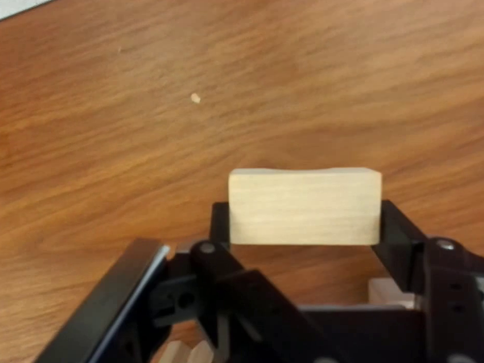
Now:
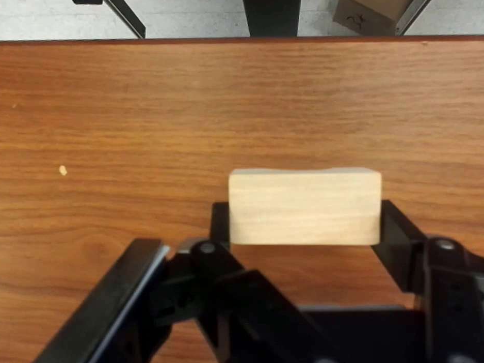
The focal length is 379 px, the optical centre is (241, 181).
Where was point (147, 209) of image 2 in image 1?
[300, 114]
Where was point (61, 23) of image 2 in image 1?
hidden
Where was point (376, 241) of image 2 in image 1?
on the gripper
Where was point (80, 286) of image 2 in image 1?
hidden
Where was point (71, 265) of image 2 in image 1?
hidden
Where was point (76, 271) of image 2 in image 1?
hidden
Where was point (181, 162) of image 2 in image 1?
[322, 51]
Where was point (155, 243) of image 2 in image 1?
on the gripper
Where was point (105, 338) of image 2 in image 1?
on the gripper
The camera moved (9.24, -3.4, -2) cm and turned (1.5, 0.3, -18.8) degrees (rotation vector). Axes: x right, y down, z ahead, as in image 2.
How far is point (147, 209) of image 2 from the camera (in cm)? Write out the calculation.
Match in image 1: (300, 114)
Lens distortion: small
Without the rotation = (300, 114) rotated by (-1.5, -0.3, 18.8) degrees = (315, 146)
Parallax in x = 315 - 147 = 168 px
Pixels from centre = 315 - 241 = 74 px
Depth = (focal length · move right - pixels from centre · move ahead) / parallax = (379 · 9.24 - 74 · (-2)) / 168 = (3501.96 - (-148)) / 168 = 3649.96 / 168 = 21.7 cm
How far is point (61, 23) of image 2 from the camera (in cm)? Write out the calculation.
Match in image 1: hidden, so can't triangulate
Depth by eye ≈ 110.3 cm
